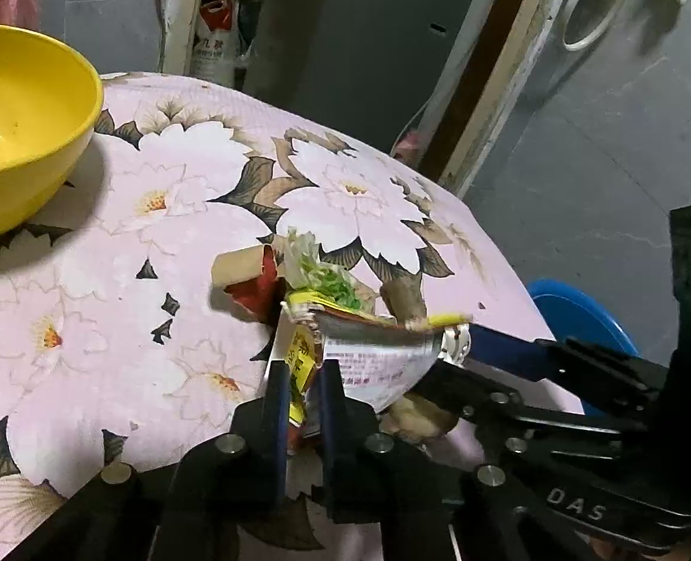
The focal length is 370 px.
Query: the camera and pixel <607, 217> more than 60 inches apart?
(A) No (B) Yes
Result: (A) No
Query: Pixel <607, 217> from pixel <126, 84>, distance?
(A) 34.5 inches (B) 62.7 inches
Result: (A) 34.5 inches
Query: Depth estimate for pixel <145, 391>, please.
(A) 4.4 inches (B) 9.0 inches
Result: (A) 4.4 inches
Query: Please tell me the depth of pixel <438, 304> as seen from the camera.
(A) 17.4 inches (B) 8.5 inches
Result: (B) 8.5 inches
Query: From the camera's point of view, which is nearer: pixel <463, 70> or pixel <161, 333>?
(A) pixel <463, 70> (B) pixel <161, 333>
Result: (B) pixel <161, 333>
